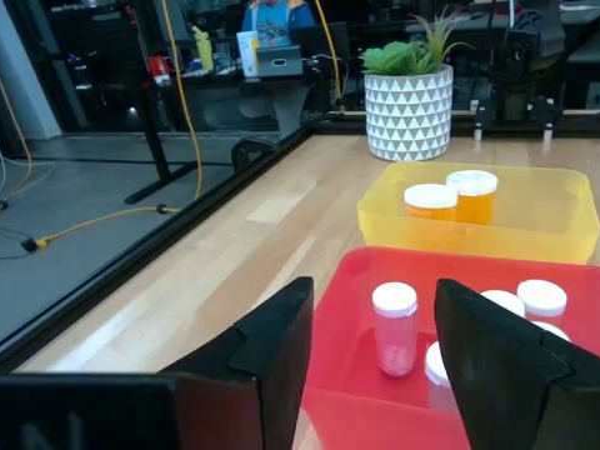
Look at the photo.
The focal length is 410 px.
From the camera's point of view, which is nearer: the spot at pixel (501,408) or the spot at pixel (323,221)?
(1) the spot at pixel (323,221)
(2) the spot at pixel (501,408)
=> 2
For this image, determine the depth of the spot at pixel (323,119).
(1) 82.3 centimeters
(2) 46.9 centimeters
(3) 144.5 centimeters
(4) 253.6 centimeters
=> 1
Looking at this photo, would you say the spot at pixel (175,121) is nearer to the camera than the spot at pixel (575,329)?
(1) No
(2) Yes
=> 1
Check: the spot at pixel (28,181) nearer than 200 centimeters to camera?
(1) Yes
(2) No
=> 2
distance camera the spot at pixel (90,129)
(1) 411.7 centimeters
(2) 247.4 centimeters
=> 1
